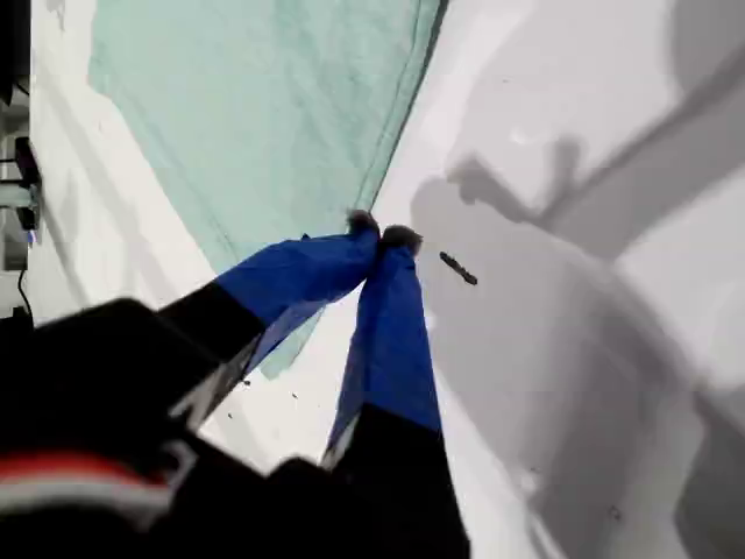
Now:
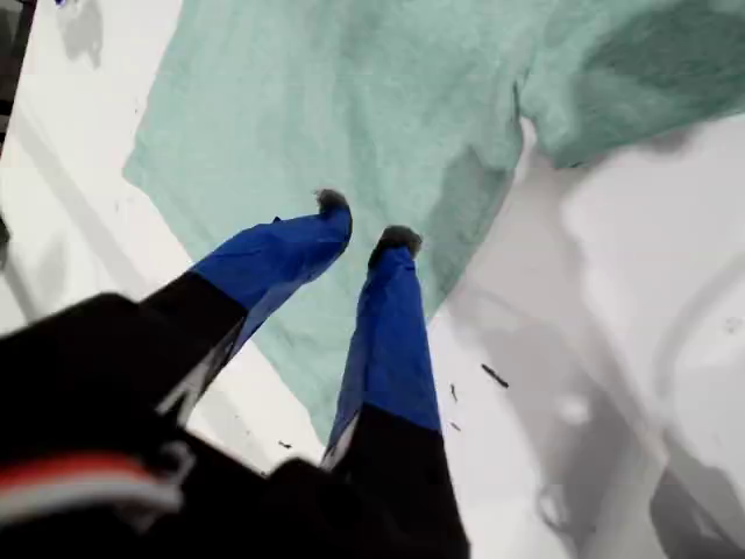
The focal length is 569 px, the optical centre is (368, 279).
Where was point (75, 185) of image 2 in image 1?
[69, 111]
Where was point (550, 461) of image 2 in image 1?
[542, 407]
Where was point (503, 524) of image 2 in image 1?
[488, 501]
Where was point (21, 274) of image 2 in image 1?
[54, 218]
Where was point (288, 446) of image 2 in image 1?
[256, 390]
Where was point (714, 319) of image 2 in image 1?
out of view
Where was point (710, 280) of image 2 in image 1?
out of view
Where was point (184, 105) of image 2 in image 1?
out of view
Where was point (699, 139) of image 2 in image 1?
out of view
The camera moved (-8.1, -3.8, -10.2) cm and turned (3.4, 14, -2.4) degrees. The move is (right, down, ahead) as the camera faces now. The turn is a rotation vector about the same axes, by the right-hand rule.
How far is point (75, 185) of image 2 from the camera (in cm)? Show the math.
Match in image 1: (69, 111)
Lens distortion: small
With the camera's turn undone = (69, 111) rotated by (-3.4, -14, 2.4) degrees = (-123, 103)
Disparity in x = -123 - 75 = -198 px
Pixels from centre = -123 - 368 = -491 px
Depth = (focal length * move right - pixels from centre * move ahead) / disparity = (569 * (-8.1) - (-491) * (-10.2)) / (-198) = (-4608.9 - 5008.2) / (-198) = -9617.1 / (-198) = 48.6 cm
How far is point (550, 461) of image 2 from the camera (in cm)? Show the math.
Match in image 1: (542, 407)
Lens distortion: small
With the camera's turn undone = (542, 407) rotated by (-3.4, -14, 2.4) degrees = (393, 441)
Disparity in x = 393 - 550 = -157 px
Pixels from centre = 393 - 368 = 25 px
Depth = (focal length * move right - pixels from centre * move ahead) / disparity = (569 * (-8.1) - 25 * (-10.2)) / (-157) = (-4608.9 - (-255)) / (-157) = -4353.9 / (-157) = 27.7 cm
